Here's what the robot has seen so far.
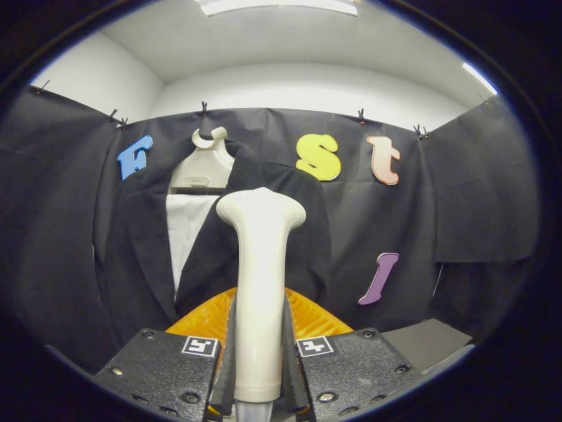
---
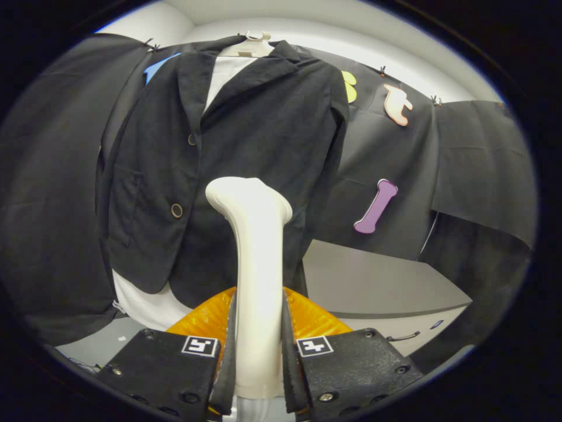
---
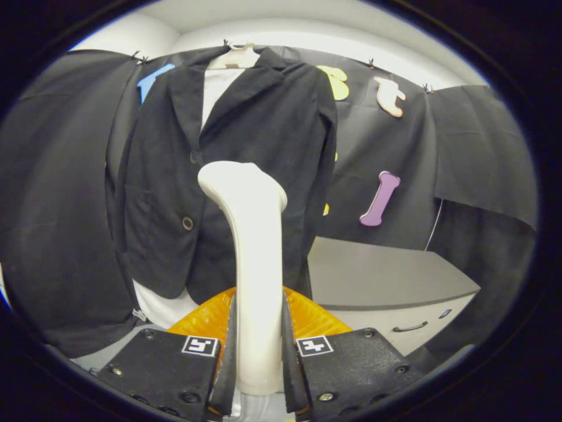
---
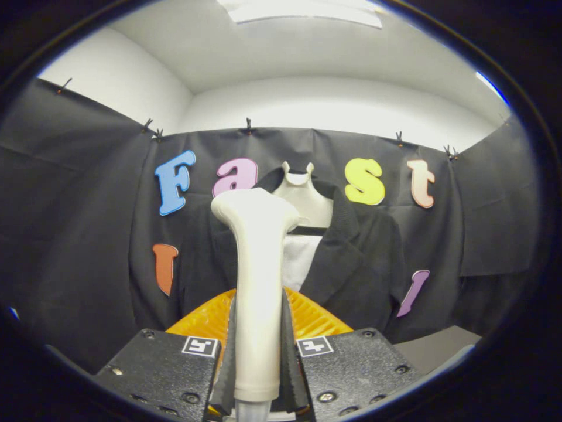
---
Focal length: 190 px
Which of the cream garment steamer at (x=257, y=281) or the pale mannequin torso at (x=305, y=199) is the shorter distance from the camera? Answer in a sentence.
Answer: The cream garment steamer is the nearer one.
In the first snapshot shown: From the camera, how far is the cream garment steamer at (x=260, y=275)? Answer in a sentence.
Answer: The depth is 11.7 cm.
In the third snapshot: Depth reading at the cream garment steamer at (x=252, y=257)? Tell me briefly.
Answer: 12.3 cm.
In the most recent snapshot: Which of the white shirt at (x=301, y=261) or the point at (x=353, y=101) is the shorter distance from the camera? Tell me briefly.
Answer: the white shirt at (x=301, y=261)
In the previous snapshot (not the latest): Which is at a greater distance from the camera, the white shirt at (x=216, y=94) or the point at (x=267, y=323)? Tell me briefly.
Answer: The white shirt at (x=216, y=94).
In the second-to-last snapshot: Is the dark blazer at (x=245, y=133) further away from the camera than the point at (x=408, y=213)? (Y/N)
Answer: N.
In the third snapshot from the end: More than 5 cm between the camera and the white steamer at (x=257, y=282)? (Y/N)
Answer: Y.
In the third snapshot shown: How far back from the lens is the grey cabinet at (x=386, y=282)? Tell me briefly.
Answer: Depth: 32.8 cm.
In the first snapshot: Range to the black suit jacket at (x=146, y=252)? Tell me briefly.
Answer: Close to 23.2 cm.
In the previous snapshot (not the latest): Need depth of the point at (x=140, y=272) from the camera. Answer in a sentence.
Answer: The camera is 31.0 cm from the point at (x=140, y=272).
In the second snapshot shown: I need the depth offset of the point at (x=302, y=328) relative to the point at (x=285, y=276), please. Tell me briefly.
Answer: Approximately -21.9 cm.
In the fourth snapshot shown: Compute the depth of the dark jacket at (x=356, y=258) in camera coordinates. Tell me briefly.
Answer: 27.4 cm or so.
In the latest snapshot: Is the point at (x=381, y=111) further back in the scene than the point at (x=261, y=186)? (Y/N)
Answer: Y.
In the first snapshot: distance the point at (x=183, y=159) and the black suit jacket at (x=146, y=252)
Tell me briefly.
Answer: approx 20.0 cm
